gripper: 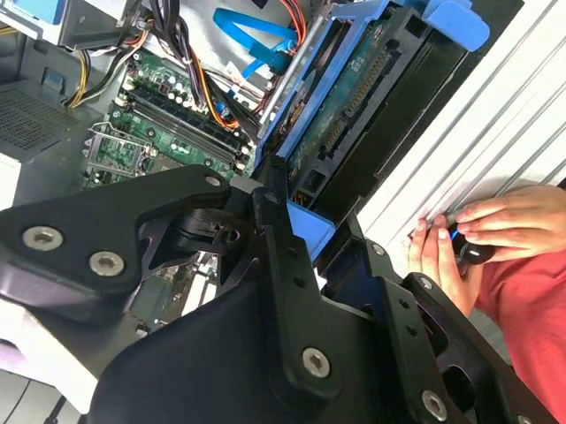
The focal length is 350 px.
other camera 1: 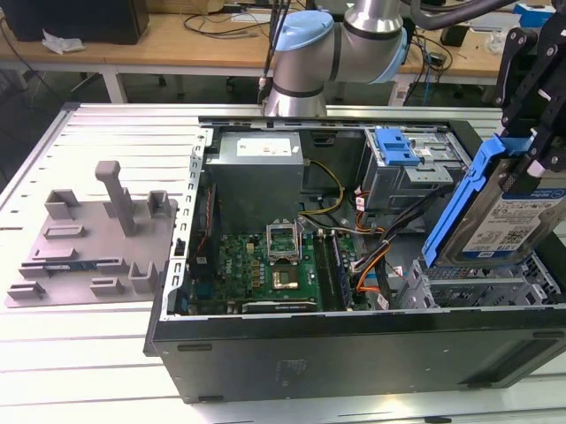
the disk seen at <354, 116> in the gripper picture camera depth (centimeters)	12
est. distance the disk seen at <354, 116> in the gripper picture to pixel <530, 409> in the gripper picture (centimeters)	9
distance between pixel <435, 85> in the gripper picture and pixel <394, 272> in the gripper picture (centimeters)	6
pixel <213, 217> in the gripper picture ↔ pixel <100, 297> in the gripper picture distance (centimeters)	5
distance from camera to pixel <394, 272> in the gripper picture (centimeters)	12
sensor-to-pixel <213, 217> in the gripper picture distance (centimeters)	11
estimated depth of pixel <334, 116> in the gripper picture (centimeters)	12
